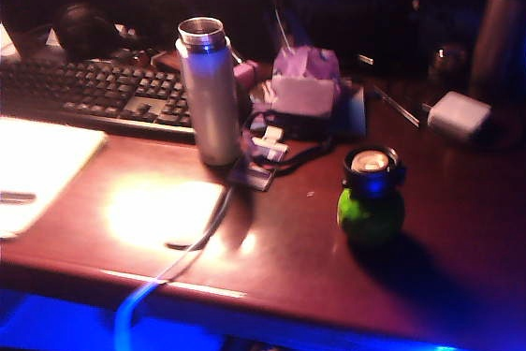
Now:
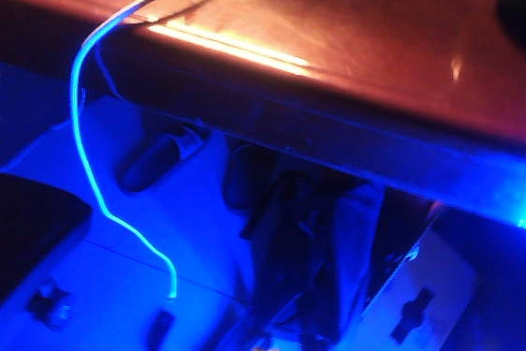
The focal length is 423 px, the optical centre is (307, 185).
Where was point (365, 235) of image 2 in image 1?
hidden
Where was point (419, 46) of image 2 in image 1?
[307, 272]
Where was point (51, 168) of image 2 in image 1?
[42, 320]
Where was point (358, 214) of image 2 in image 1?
hidden
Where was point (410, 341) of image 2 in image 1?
out of view
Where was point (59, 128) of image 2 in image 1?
hidden
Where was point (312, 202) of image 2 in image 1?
hidden
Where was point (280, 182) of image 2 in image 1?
hidden
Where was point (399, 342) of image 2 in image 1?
out of view
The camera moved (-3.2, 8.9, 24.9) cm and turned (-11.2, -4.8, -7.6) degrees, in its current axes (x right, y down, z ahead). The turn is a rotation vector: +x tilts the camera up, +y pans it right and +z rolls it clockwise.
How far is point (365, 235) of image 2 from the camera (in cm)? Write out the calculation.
Match in image 1: hidden, so can't triangulate
Depth by eye: about 71.4 cm
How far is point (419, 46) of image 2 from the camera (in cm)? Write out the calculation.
Match in image 1: (307, 272)
Lens distortion: small
Without the rotation = (307, 272) rotated by (11.2, 4.8, 7.6) degrees = (336, 190)
Shift in y = 190 - 46 = 144 px
Pixels from centre = 190 - 185 = 5 px
Depth = (focal length * move down - pixels from centre * move ahead) / shift = (423 * 8.9 - 5 * 24.9) / 144 = (3764.7 - 124.5) / 144 = 3640.2 / 144 = 25.3 cm
